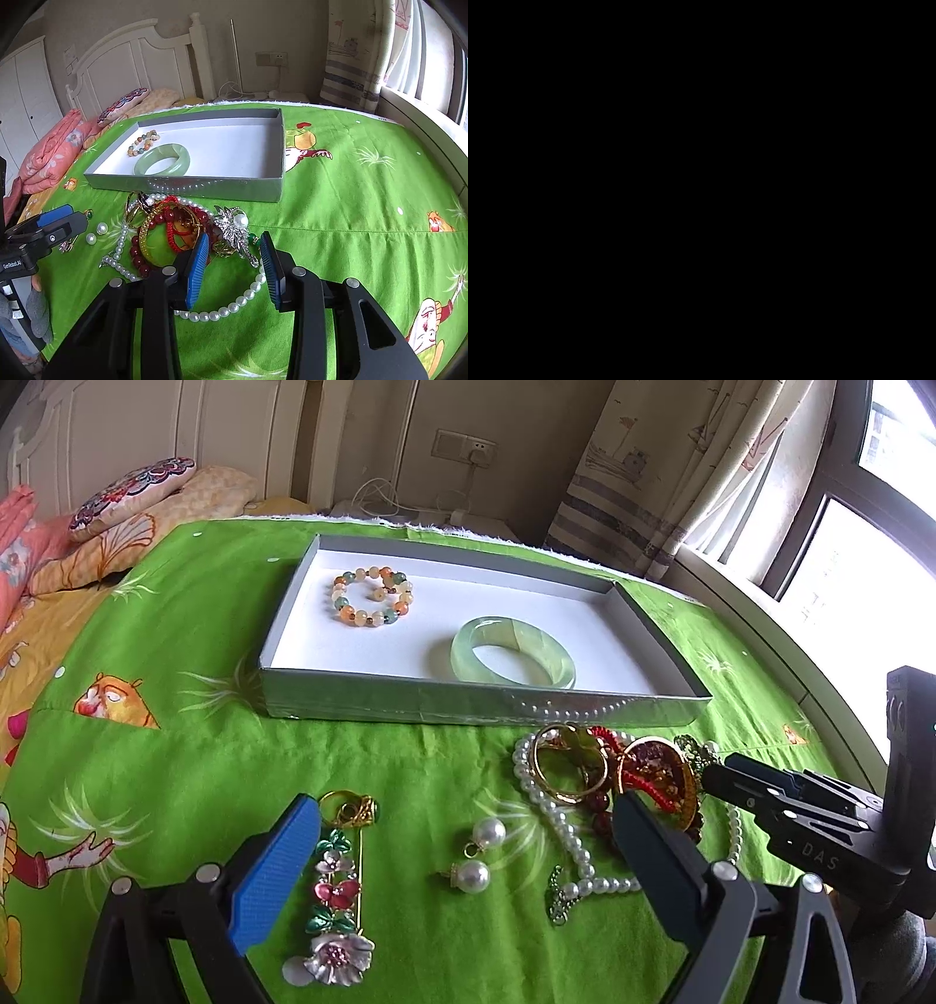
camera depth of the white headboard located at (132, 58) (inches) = 32
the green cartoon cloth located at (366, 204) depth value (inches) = 6
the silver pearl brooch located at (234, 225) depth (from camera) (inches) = 5
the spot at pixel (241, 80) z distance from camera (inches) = 34
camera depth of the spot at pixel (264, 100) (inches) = 31
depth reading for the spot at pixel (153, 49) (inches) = 30
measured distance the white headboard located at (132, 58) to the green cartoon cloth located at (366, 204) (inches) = 55
